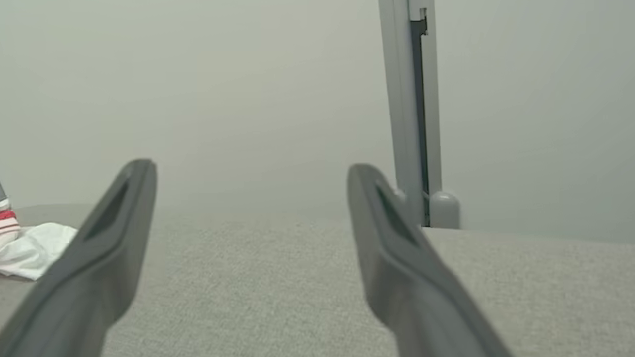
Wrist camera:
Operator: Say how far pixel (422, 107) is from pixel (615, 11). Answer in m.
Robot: approximately 0.243 metres
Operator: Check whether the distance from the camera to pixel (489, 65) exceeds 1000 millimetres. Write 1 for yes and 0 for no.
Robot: 0
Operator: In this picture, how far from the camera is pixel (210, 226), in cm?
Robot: approximately 49.0 centimetres
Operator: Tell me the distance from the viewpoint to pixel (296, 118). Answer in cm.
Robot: approximately 75.2 centimetres
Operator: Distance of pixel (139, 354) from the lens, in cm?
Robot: approximately 31.7 centimetres
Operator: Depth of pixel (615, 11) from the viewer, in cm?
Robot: approximately 55.8 centimetres
